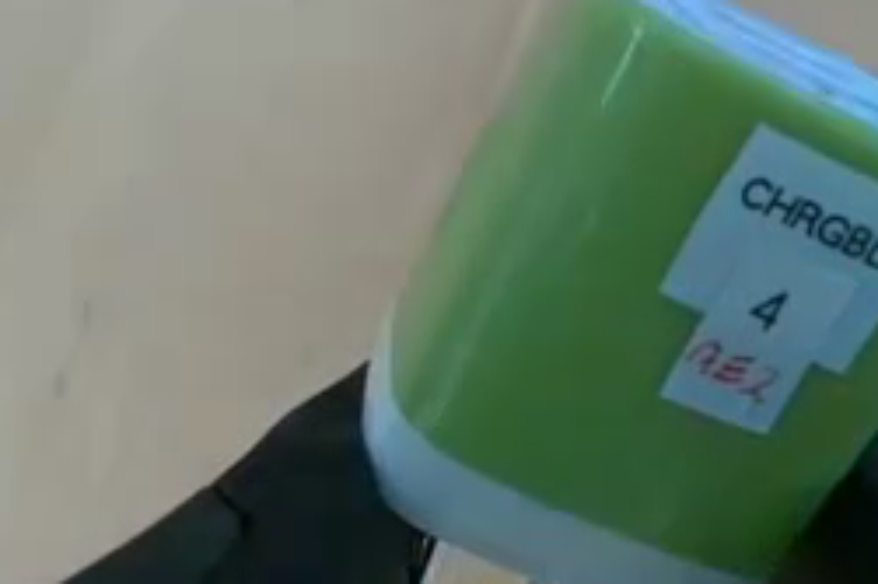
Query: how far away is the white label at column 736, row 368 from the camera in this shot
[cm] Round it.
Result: 7 centimetres, roughly.
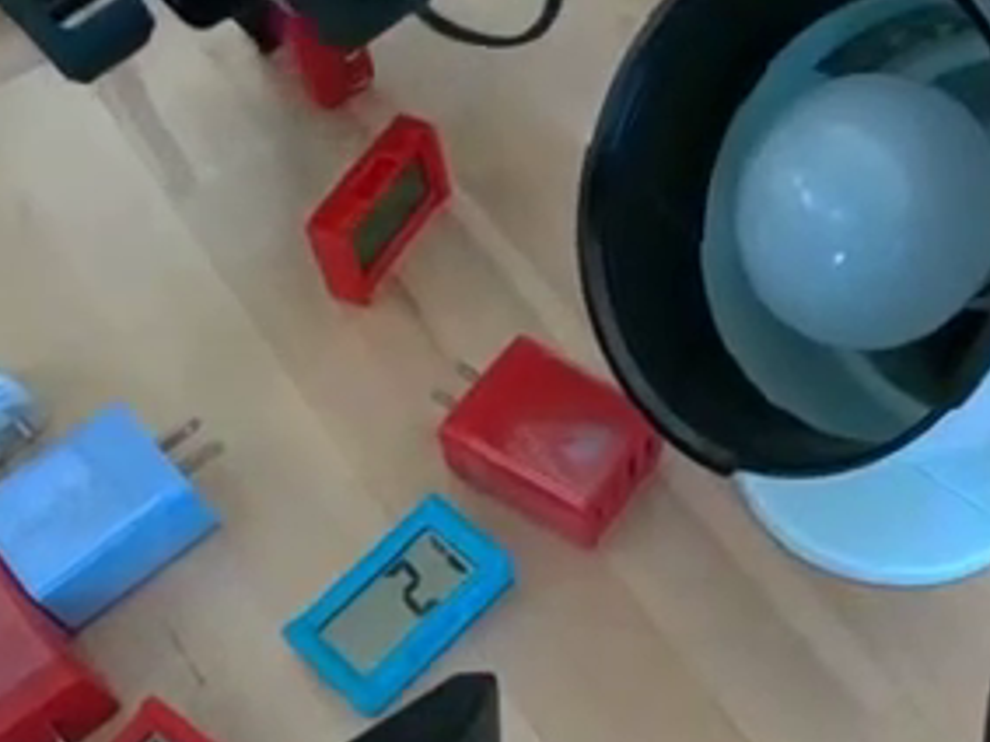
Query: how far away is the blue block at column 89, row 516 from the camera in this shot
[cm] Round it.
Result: 34 centimetres, roughly.
